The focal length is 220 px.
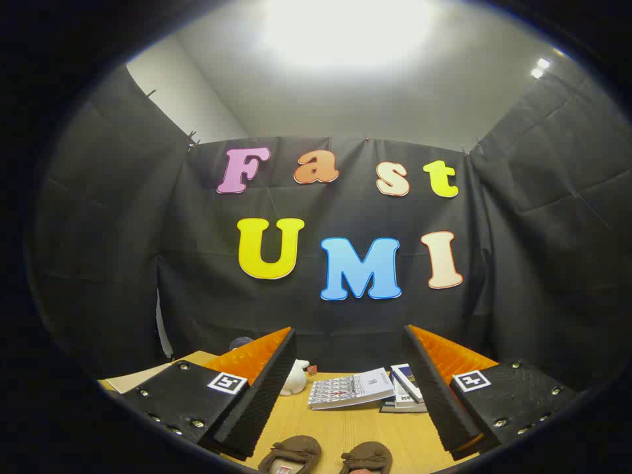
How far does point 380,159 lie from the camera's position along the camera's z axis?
42.54 inches

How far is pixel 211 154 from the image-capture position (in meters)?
1.152

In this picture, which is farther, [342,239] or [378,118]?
[378,118]

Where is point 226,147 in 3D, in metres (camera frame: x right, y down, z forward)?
(-0.584, -0.635, 1.169)

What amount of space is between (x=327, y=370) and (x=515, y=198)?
3.946 ft

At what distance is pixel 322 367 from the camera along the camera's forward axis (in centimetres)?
77.5

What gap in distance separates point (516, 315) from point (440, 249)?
1.654ft

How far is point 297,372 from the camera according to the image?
53.6 centimetres

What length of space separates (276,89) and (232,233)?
230.0 cm

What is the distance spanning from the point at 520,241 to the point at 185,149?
189.3 centimetres

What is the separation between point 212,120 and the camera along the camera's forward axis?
2.033 metres

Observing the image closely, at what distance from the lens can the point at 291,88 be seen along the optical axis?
78.79 inches

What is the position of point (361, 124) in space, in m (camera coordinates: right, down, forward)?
(0.506, -1.650, 2.347)

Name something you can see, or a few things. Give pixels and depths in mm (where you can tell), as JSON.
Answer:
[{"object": "open booklet", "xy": [351, 390], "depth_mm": 443}, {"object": "wooden table", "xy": [351, 428]}]

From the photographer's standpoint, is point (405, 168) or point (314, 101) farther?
point (314, 101)

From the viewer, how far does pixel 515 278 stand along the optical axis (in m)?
0.576

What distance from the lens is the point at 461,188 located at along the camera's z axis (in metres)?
0.947

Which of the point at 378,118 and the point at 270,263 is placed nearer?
the point at 270,263
